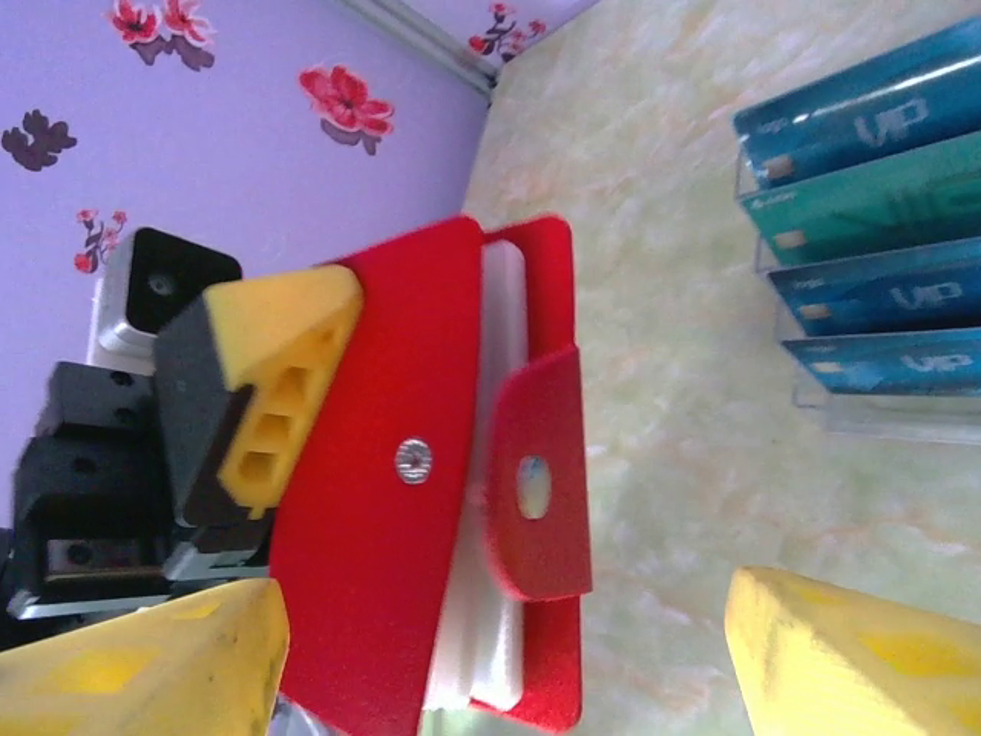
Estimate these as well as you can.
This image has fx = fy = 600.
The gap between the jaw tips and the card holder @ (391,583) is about 0.038 m.
